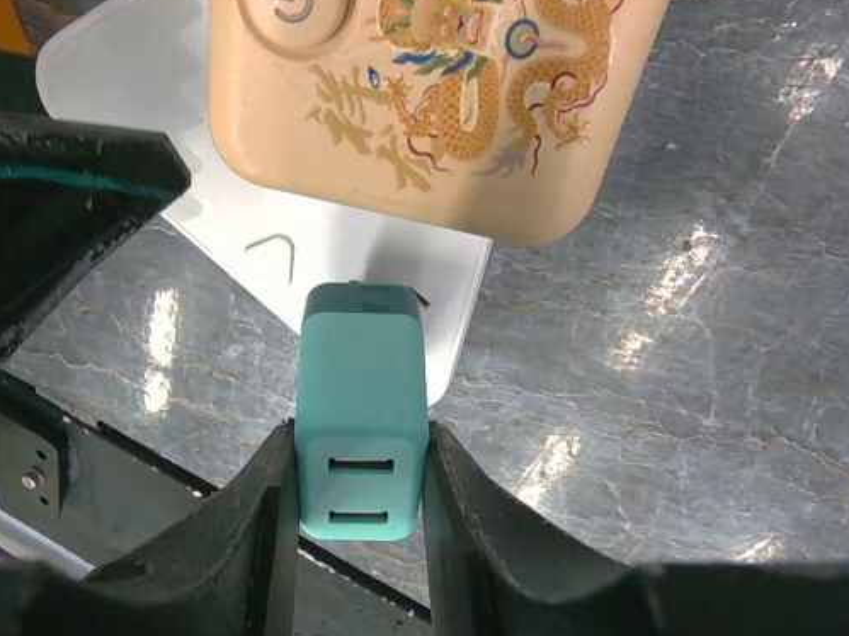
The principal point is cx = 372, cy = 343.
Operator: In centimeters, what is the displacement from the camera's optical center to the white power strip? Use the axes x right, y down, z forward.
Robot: [-5.6, -6.4, 15.2]
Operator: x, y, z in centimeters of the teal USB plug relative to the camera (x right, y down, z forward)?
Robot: [-0.2, 1.3, 12.7]
